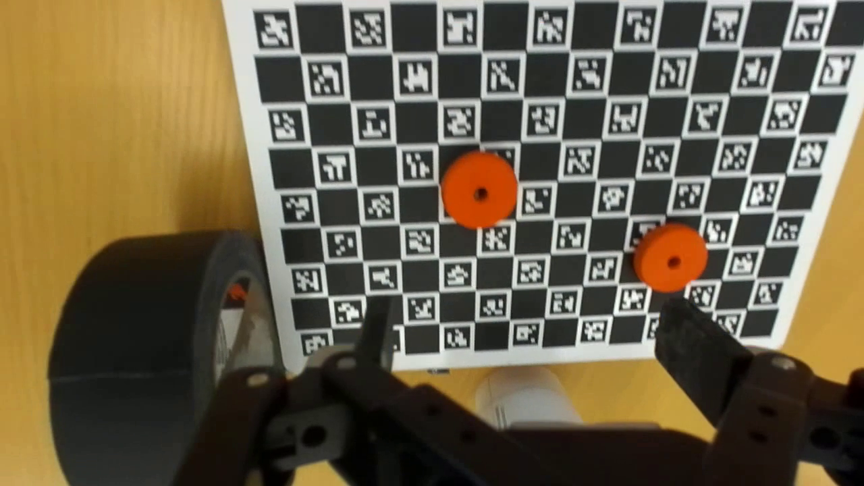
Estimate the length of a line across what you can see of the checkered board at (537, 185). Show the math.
True size ≈ 29.7 cm
Edge pixels: (254, 185), (836, 185)
Size in the image = 836 - 254 = 582 px
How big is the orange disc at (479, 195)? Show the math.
True size ≈ 3.7 cm
Edge pixels: (479, 151), (479, 227)
Size in the image = 227 - 151 = 76 px
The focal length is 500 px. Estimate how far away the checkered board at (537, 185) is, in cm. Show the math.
Depth = focal length * true size / size in the image = 500 * 29.7 / 582 = 25.5 cm
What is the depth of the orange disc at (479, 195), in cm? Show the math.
Depth = focal length * true size / size in the image = 500 * 3.7 / 76 = 24.3 cm
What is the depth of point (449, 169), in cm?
23.7
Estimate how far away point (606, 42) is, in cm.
22.2
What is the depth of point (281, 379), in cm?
10.9
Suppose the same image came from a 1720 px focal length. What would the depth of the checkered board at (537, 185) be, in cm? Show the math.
Depth = focal length * true size / size in the image = 1720 * 29.7 / 582 = 87.8 cm
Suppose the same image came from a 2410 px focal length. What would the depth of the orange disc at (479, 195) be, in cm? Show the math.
Depth = focal length * true size / size in the image = 2410 * 3.7 / 76 = 117.3 cm
